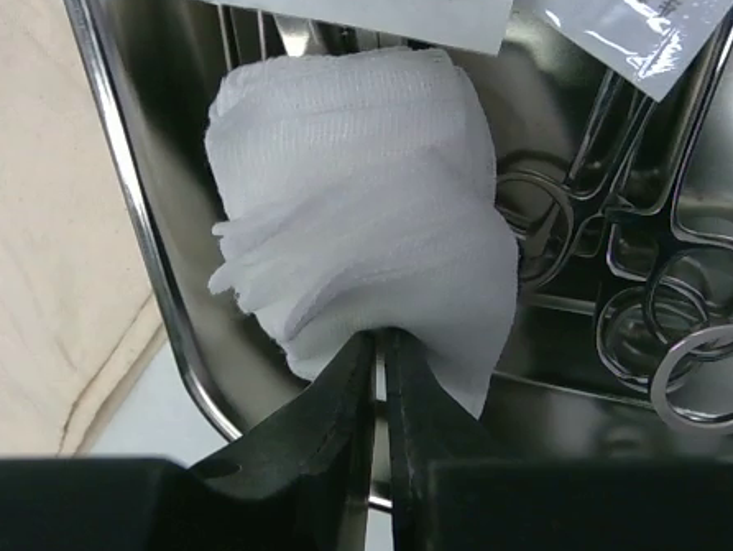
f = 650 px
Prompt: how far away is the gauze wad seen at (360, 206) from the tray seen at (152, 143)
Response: 4.3 cm.

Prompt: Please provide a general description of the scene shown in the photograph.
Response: A shiny metal tray holds metal instruments with ring handles, a wad of white gauze-like fabric and some pale packets at the top. The dark jaws of a gripper extend from the bottom edge to the white fabric. A beige surface is visible to the left of the tray.

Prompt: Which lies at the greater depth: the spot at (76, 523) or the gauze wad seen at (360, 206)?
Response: The gauze wad seen at (360, 206).

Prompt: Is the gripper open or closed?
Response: Nearly closed, with a narrow gap.

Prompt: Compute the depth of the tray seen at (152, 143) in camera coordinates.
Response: 12.9 cm.

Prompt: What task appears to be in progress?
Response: The gripper appears to be picking up or placing a piece of white gauze-like fabric at a metal tray.

